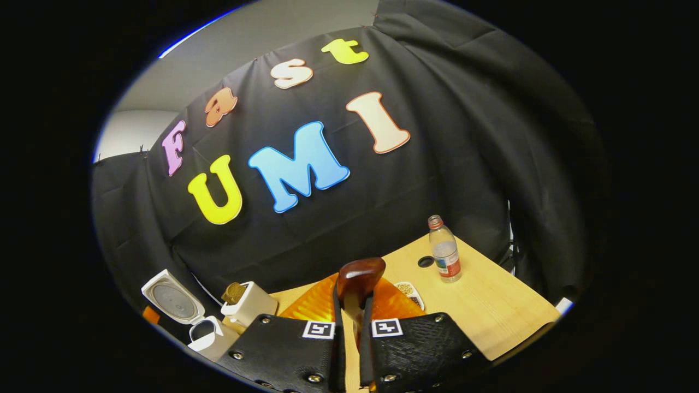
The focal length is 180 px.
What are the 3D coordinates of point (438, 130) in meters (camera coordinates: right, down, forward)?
(0.365, -0.325, 0.606)

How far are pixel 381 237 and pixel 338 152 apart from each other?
41.5 centimetres

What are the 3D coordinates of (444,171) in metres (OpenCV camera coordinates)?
(0.396, -0.136, 0.652)

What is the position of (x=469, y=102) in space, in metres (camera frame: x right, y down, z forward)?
(0.477, -0.441, 0.471)

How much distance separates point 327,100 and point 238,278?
0.999 m

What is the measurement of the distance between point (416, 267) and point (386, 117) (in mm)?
636

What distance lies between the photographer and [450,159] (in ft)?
2.035

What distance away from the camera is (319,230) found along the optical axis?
0.667 m

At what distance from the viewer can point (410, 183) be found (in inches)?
25.89

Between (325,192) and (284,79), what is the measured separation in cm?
63.9

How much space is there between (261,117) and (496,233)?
3.854 ft

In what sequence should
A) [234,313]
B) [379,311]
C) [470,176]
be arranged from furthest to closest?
1. [470,176]
2. [234,313]
3. [379,311]

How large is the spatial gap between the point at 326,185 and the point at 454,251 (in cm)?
49.2

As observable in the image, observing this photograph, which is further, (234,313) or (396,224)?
(396,224)

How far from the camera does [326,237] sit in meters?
0.672

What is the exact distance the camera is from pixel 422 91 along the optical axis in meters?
0.577

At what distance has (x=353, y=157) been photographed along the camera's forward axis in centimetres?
64.2

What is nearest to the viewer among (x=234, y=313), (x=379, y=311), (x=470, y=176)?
(x=379, y=311)

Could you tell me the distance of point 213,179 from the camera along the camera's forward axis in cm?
60.5

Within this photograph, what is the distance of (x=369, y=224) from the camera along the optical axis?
674 mm

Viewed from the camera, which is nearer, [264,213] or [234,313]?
[234,313]

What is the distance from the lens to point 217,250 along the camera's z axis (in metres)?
0.614

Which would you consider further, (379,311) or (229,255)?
(229,255)
